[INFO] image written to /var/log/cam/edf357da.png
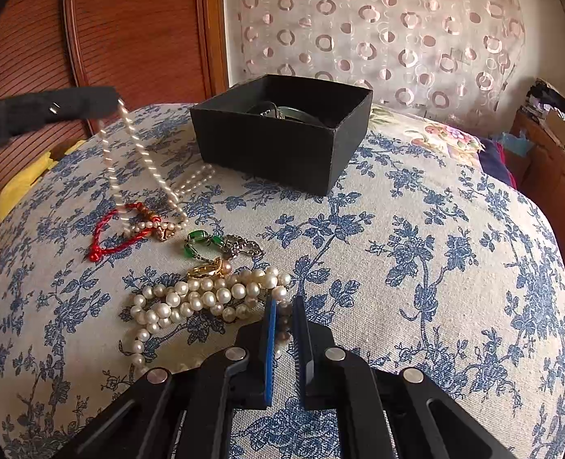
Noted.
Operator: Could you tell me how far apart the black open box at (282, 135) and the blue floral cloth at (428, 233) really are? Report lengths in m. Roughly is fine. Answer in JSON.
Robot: {"estimate_m": 0.13}
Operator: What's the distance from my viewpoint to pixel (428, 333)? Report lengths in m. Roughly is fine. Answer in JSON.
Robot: {"estimate_m": 0.11}
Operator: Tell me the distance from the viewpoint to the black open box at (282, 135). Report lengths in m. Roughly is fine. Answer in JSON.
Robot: {"estimate_m": 0.17}
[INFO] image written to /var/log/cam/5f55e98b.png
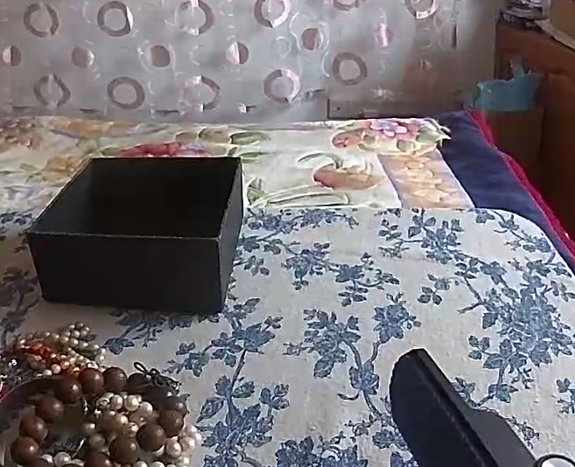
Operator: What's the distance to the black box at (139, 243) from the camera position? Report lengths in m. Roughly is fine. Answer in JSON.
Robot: {"estimate_m": 0.32}
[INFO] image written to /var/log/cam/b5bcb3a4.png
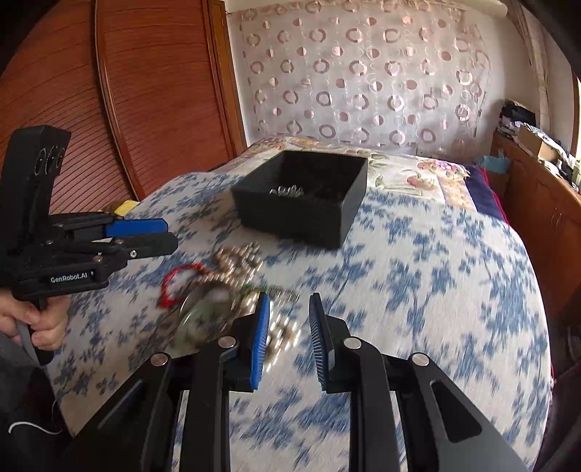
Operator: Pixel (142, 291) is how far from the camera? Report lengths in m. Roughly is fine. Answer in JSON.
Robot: {"estimate_m": 0.21}
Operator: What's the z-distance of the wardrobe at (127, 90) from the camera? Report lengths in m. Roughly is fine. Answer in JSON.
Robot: {"estimate_m": 0.57}
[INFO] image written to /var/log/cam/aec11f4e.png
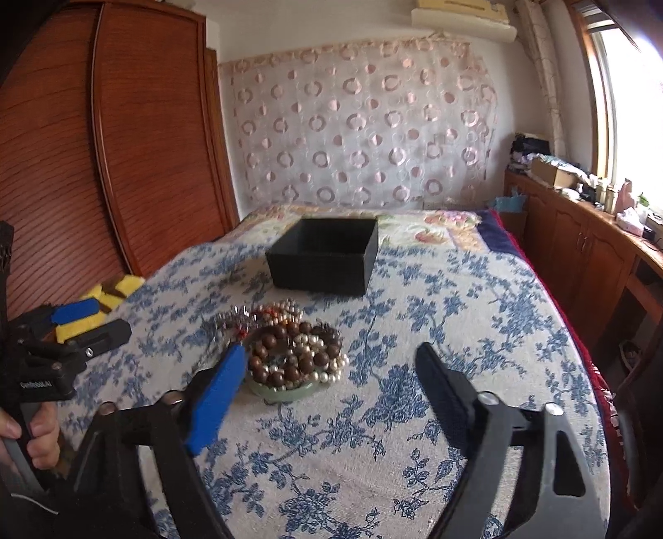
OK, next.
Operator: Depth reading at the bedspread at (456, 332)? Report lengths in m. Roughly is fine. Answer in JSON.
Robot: {"estimate_m": 0.24}
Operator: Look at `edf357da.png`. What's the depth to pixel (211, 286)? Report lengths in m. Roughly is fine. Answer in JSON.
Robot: {"estimate_m": 0.13}
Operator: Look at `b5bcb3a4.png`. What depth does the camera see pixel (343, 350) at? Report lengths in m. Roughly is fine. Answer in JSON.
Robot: {"estimate_m": 0.08}
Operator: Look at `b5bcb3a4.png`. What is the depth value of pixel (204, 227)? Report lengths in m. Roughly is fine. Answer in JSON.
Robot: {"estimate_m": 0.29}
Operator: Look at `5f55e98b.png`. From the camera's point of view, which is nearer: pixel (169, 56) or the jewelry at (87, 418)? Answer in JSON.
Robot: {"estimate": "jewelry at (87, 418)"}
